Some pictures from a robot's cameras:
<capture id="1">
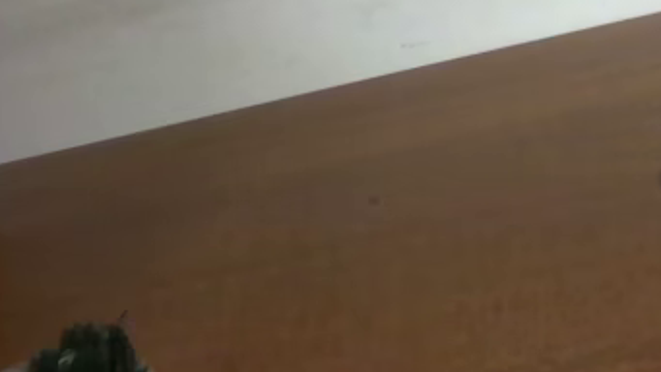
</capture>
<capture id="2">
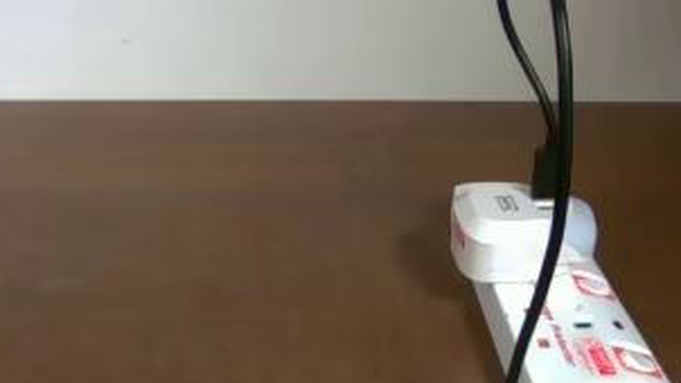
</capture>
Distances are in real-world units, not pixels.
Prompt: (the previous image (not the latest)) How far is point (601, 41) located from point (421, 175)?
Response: Around 235 mm

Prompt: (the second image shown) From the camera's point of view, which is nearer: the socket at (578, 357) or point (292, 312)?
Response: The socket at (578, 357)

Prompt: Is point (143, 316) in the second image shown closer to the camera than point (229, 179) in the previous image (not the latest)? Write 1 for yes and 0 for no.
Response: 1

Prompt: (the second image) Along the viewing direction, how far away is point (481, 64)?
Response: Around 630 mm

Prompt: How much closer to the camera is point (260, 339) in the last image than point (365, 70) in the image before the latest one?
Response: 262 mm

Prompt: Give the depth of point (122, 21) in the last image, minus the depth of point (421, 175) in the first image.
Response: 124 mm

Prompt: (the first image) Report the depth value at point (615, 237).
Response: Around 337 mm

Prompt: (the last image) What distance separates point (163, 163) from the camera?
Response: Around 520 mm

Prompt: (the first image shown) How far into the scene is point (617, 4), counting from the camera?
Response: Around 551 mm

